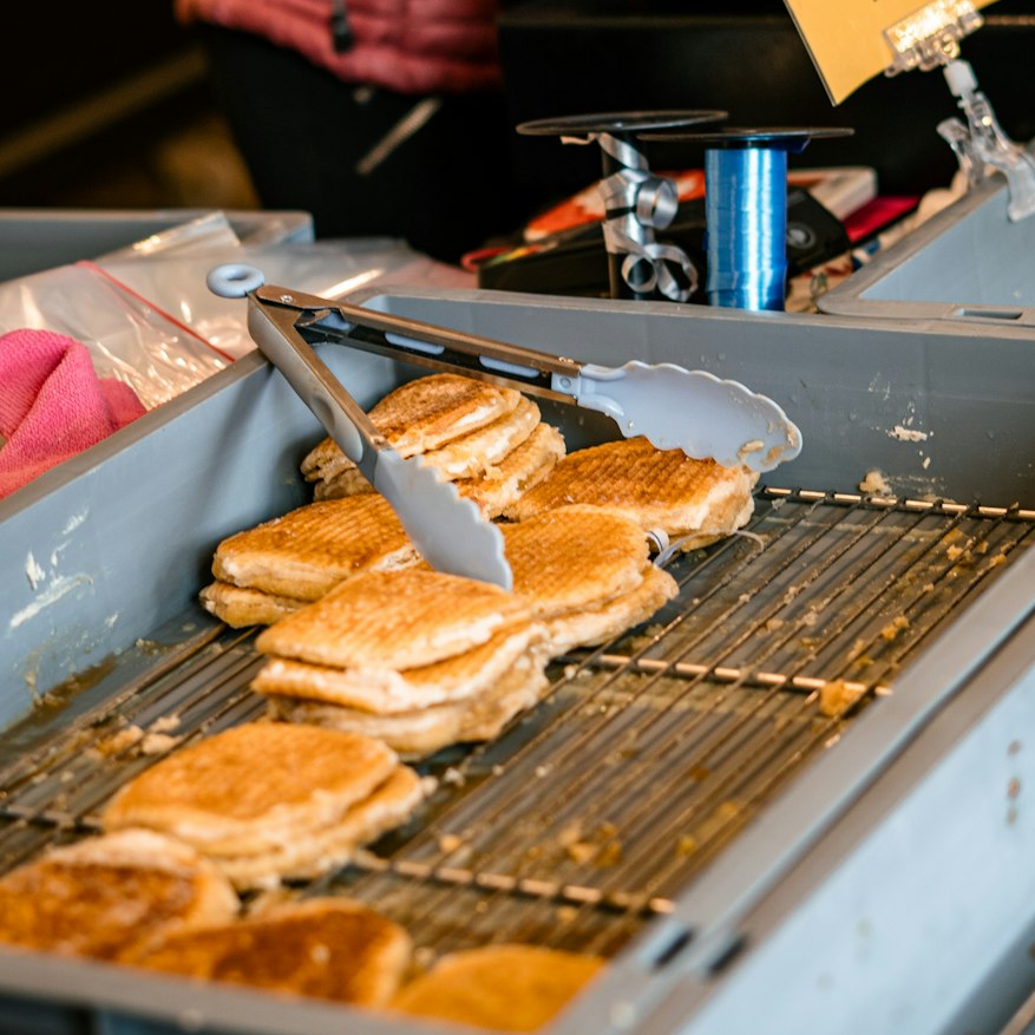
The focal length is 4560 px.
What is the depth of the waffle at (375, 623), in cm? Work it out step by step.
Opposite edges: (266, 628), (525, 608)
Real size ≈ 11.9 cm
Size in the image = √((525 - 266)² + (628 - 608)²) = 260 px
Distance = focal length × real size / size in the image = 4560 × 11.9 / 260 = 208.7 cm
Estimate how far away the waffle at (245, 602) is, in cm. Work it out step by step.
Opposite edges: (201, 591), (295, 611)
Real size ≈ 4.7 cm
Size in the image = √((295 - 201)² + (611 - 591)²) = 96 px
Distance = focal length × real size / size in the image = 4560 × 4.7 / 96 = 223.2 cm
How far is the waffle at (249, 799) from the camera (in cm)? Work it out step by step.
Opposite edges: (105, 831), (382, 743)
Real size ≈ 12.9 cm
Size in the image = √((382 - 105)² + (831 - 743)²) = 291 px
Distance = focal length × real size / size in the image = 4560 × 12.9 / 291 = 202.1 cm
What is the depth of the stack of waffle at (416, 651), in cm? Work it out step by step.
Opposite edges: (267, 627), (541, 697)
Real size ≈ 12.9 cm
Size in the image = √((541 - 267)² + (697 - 627)²) = 283 px
Distance = focal length × real size / size in the image = 4560 × 12.9 / 283 = 207.9 cm
